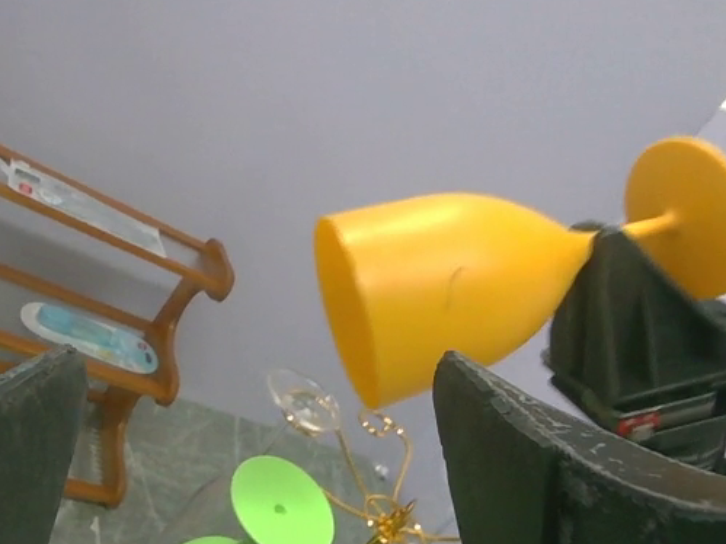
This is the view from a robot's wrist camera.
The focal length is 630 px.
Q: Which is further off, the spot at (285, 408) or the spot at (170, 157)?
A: The spot at (170, 157).
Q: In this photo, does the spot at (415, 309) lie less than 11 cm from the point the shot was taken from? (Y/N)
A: N.
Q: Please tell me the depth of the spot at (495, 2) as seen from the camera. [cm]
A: 84.8 cm.
